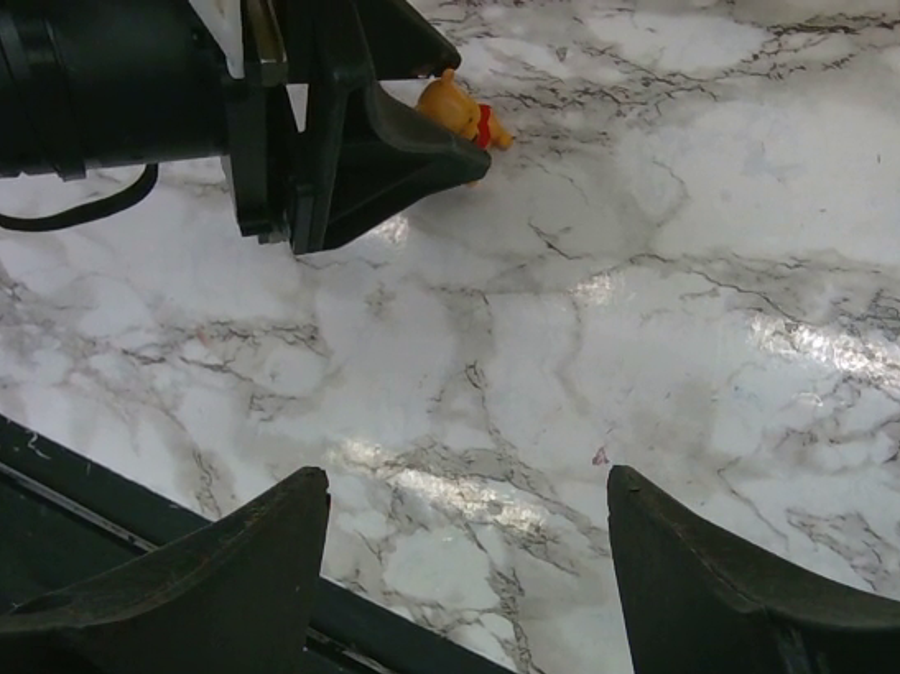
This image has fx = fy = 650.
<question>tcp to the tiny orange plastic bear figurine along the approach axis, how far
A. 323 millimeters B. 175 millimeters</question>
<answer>B</answer>
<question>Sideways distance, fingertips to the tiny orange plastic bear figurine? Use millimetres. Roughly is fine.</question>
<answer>Left: 11 millimeters</answer>
